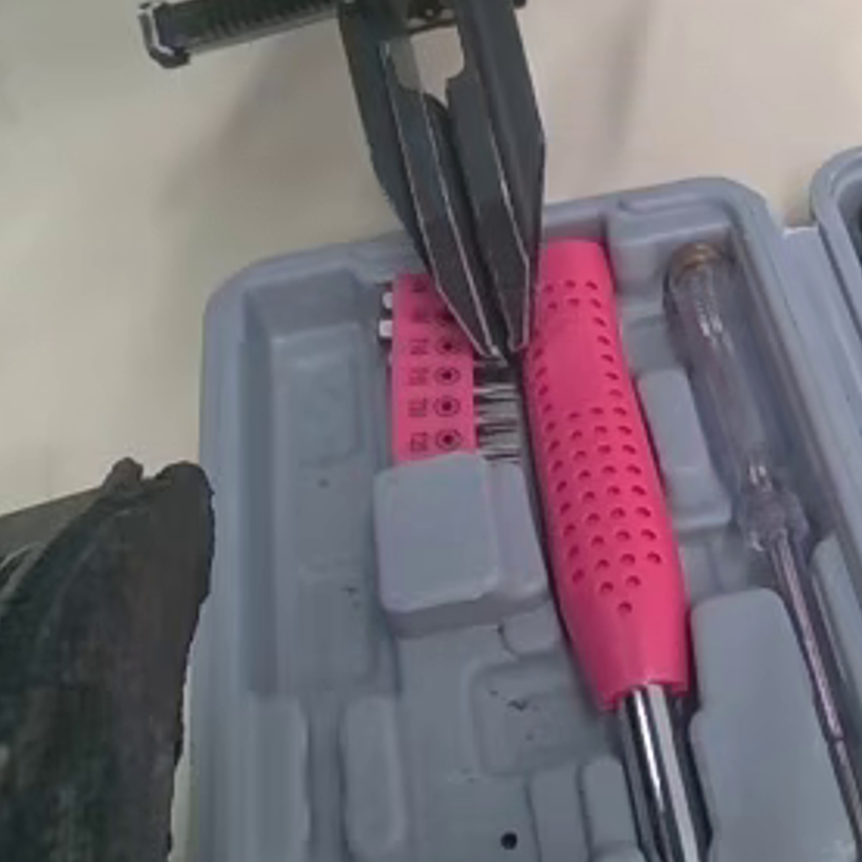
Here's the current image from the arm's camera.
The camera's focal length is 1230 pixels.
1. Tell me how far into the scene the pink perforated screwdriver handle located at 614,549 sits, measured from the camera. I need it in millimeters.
206
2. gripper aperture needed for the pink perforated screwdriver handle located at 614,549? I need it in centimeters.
2.1
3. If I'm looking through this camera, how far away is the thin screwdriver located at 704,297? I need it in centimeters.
24.4
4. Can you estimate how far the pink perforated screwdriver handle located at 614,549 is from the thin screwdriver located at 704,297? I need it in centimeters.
6.3
